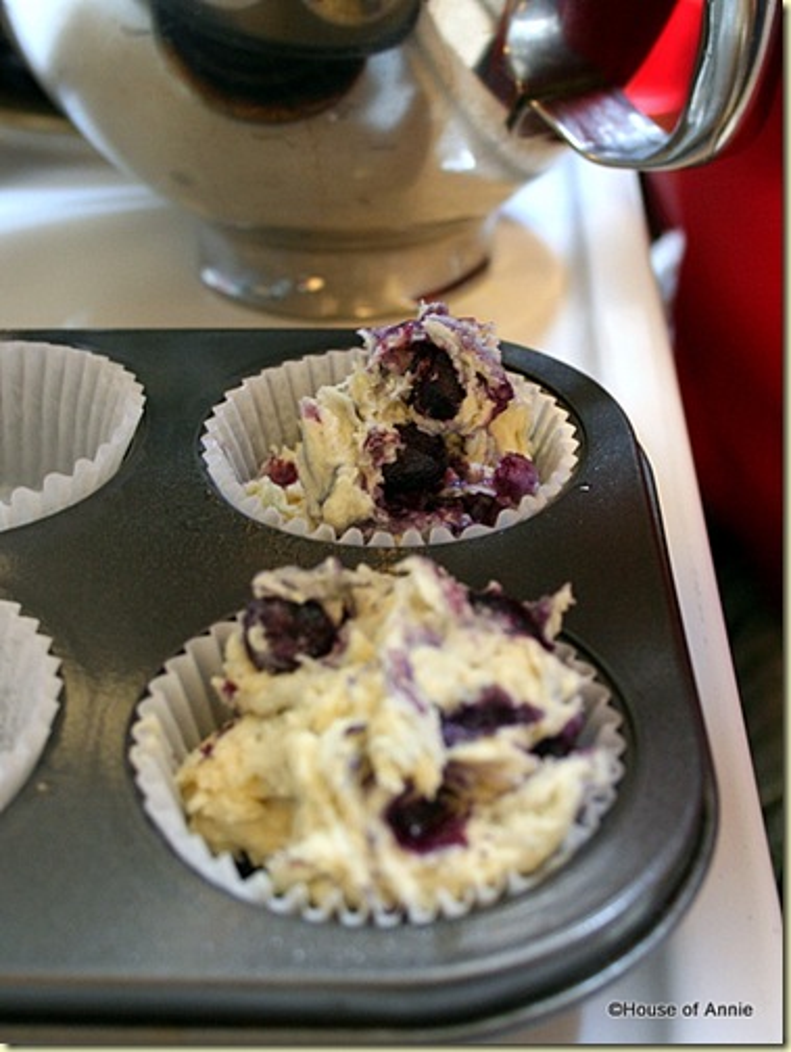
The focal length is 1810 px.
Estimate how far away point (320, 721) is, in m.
0.26
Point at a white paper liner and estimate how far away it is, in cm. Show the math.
Location: (201, 714)
Edges: (134, 764), (597, 819)
Size in pixels = √((597 − 134)² + (819 − 764)²) = 466 px
True size ≈ 6.9 cm
Distance from the camera = focal length × true size ÷ size in pixels = 1810 × 6.9 ÷ 466 = 26.8 cm
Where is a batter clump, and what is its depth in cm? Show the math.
Location: (391, 737)
Edges: (186, 758), (583, 721)
Size in pixels = √((583 − 186)² + (758 − 721)²) = 399 px
True size ≈ 5.6 cm
Distance from the camera = focal length × true size ÷ size in pixels = 1810 × 5.6 ÷ 399 = 25.4 cm
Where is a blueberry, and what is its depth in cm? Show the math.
Location: (485, 716)
Edges: (443, 729), (537, 708)
Size in pixels = √((537 − 443)² + (729 − 708)²) = 96 px
True size ≈ 1.4 cm
Distance from the camera = focal length × true size ÷ size in pixels = 1810 × 1.4 ÷ 96 = 26.4 cm
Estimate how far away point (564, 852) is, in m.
0.24
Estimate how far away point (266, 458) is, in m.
0.36
